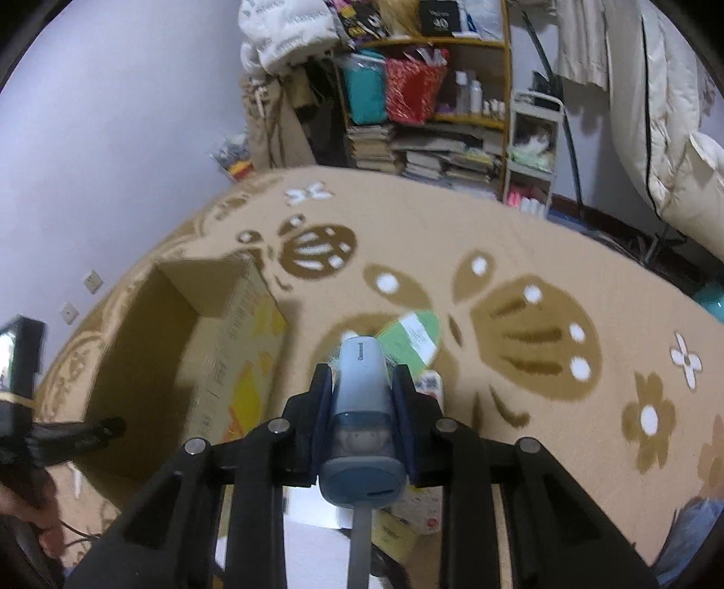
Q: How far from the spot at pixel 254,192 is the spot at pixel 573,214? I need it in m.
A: 1.33 meters
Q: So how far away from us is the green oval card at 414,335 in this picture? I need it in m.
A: 0.27 meters
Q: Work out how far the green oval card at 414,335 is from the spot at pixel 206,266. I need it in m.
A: 0.22 meters
